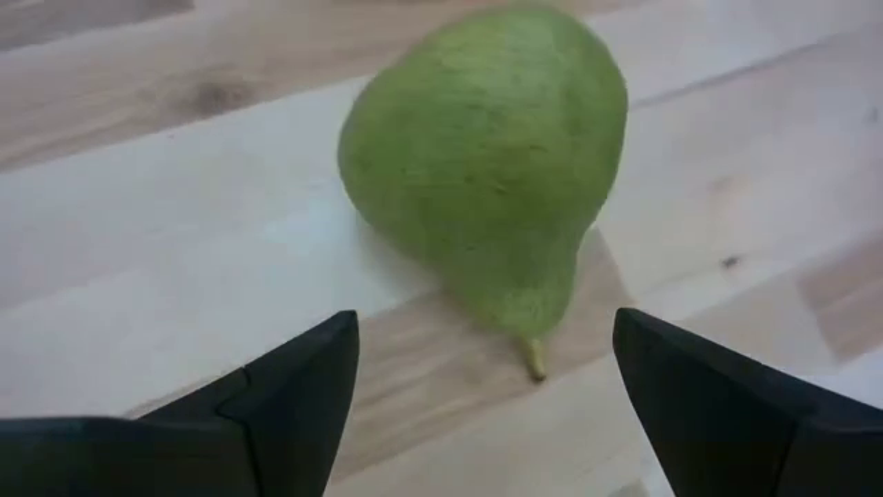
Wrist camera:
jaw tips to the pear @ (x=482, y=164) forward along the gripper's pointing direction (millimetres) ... 13
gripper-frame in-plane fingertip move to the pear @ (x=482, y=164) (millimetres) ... 1 left / 38 up
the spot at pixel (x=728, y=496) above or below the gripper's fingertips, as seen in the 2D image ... below
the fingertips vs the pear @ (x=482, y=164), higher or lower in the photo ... lower
